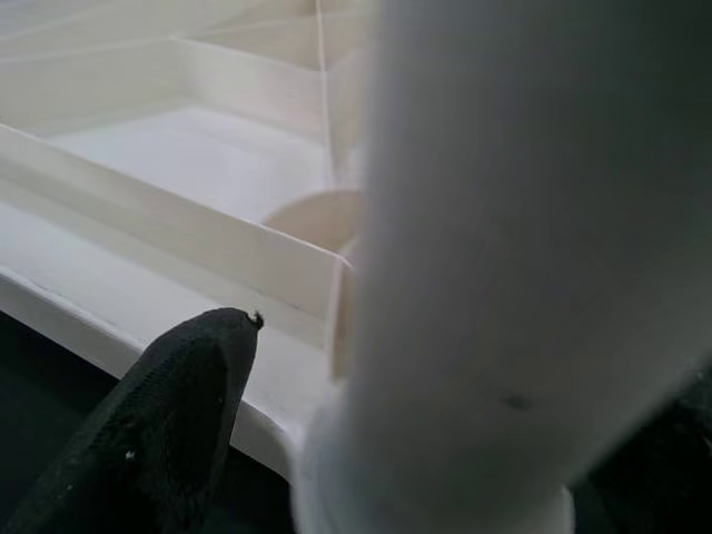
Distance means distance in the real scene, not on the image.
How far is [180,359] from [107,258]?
117 mm

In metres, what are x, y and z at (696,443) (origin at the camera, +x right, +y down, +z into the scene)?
(0.046, 0.025, 0.061)

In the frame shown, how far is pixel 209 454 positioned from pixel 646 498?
0.226 feet

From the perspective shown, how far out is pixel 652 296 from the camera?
6.9 cm

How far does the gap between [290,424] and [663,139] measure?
8.3cm

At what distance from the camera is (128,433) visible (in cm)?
6.2

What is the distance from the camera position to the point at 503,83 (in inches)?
2.82

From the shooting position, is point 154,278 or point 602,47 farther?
point 154,278

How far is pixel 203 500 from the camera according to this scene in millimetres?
74

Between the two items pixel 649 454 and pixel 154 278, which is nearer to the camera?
pixel 649 454

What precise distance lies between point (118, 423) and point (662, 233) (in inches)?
3.23

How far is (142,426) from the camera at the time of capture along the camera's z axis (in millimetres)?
63

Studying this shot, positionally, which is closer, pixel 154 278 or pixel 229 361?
pixel 229 361

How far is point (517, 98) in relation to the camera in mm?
70

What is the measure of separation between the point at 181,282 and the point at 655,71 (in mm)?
142

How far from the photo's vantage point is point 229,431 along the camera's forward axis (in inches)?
3.16

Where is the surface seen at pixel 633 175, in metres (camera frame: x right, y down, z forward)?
(0.042, -0.013, 0.067)

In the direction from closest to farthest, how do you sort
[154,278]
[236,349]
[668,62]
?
[668,62], [236,349], [154,278]

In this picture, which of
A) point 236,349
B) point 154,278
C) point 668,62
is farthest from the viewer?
point 154,278

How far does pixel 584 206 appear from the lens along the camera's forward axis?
7.1 centimetres

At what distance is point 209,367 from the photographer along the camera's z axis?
73 millimetres

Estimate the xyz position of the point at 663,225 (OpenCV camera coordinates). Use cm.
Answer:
(4.5, -0.5, 6.5)

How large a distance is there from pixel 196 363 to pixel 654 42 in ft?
0.26
